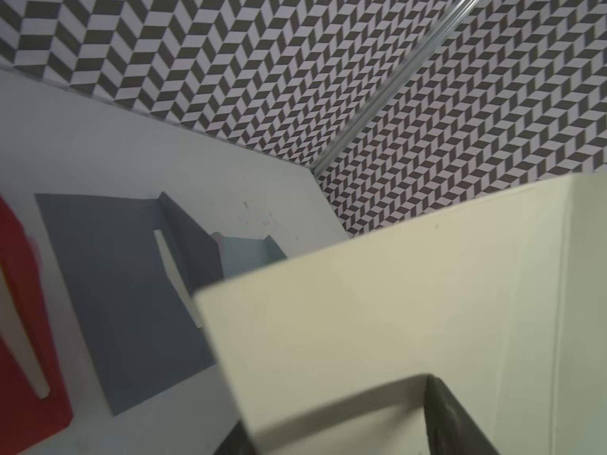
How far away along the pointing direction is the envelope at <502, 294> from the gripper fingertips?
0.015 meters
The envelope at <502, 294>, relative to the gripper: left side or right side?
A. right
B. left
A
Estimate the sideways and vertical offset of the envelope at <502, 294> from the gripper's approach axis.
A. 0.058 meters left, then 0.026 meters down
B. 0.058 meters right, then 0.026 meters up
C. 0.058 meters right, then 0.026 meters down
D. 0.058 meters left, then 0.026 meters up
B
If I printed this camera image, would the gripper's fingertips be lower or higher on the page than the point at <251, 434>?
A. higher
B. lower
A
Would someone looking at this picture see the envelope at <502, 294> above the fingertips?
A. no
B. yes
B
